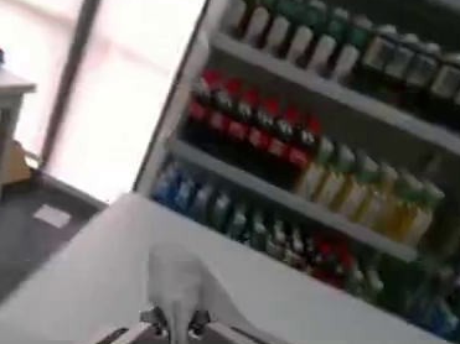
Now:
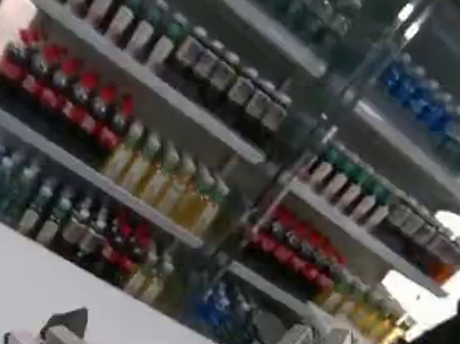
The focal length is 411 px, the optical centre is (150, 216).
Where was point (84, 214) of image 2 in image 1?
[280, 236]
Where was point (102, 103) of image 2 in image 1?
[287, 124]
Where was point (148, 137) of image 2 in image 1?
[339, 150]
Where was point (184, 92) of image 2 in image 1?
[377, 98]
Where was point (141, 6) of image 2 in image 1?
[320, 22]
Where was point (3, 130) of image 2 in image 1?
[194, 166]
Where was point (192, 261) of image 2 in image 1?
[407, 277]
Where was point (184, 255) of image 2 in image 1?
[394, 270]
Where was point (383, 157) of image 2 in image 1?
out of view
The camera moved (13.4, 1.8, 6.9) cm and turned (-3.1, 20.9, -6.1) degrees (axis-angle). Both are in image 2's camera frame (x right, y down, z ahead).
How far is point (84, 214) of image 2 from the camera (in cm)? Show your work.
Match in image 1: (280, 236)
Lens distortion: small
Corrected for the turn = (280, 236) rotated by (3.1, -20.9, 6.1) degrees = (125, 218)
Parallax in x = 125 - 84 = 41 px
Pixels from centre = 125 - 150 = -25 px
Depth = (focal length * move right - pixels from centre * move ahead) / parallax = (411 * 13.4 - (-25) * 6.9) / 41 = (5507.4 - (-172.5)) / 41 = 5679.9 / 41 = 138.5 cm
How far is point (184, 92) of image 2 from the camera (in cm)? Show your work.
Match in image 1: (377, 98)
Lens distortion: small
Corrected for the turn = (377, 98) rotated by (3.1, -20.9, 6.1) degrees = (221, 104)
Parallax in x = 221 - 184 = 37 px
Pixels from centre = 221 - 150 = 71 px
Depth = (focal length * move right - pixels from centre * move ahead) / parallax = (411 * 13.4 - 71 * 6.9) / 37 = (5507.4 - 489.9) / 37 = 5017.5 / 37 = 135.6 cm
